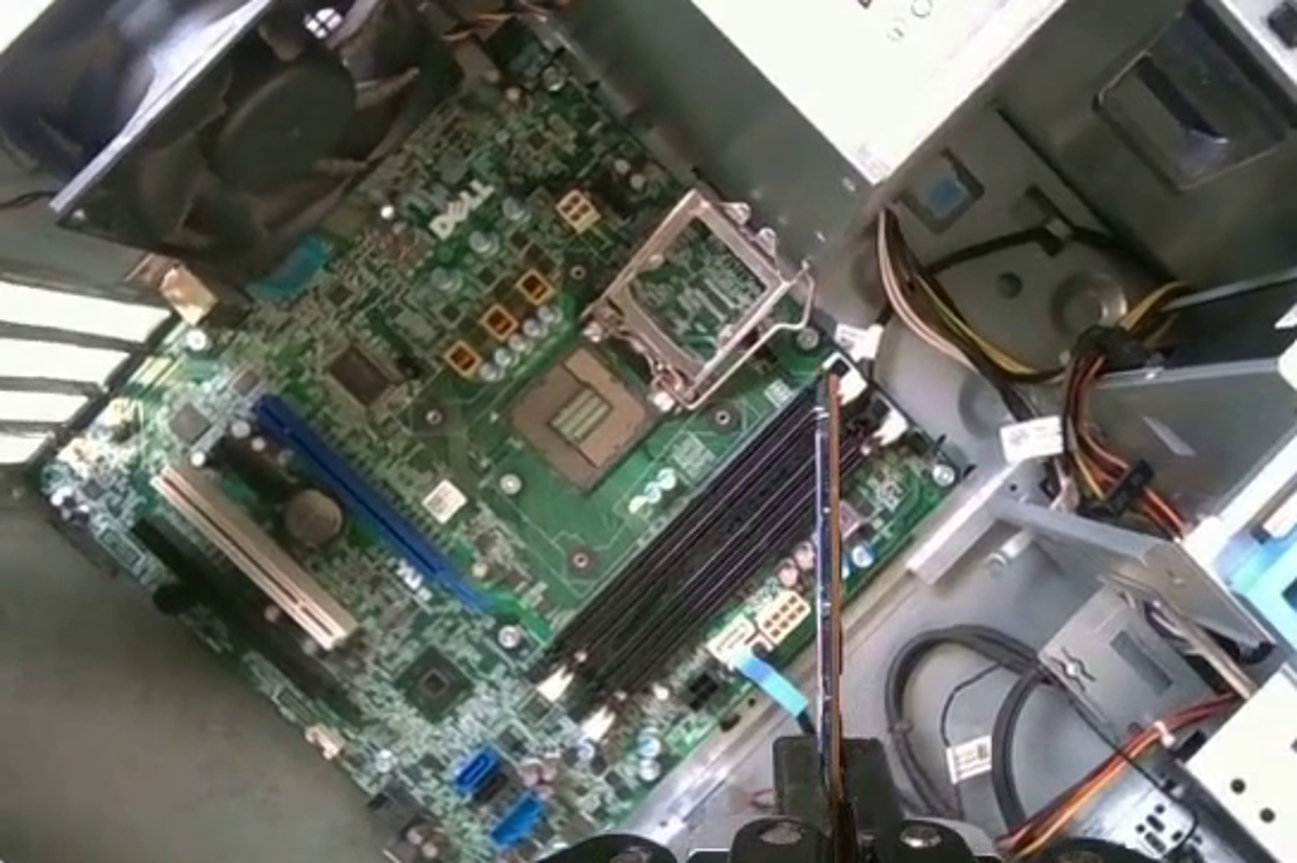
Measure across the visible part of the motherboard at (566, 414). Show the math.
Actual size ≈ 24.7 cm
Edges: (274, 704), (751, 231)
Apparent size = √((751 − 274)² + (704 − 231)²) = 672 px
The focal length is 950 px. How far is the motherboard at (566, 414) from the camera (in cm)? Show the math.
Distance = focal length × actual size / apparent size = 950 × 24.7 / 672 = 34.9 cm
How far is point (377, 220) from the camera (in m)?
0.340
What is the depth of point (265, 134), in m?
0.238
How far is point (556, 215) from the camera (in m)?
0.342
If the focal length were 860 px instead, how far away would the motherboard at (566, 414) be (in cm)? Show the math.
Distance = focal length × actual size / apparent size = 860 × 24.7 / 672 = 31.6 cm
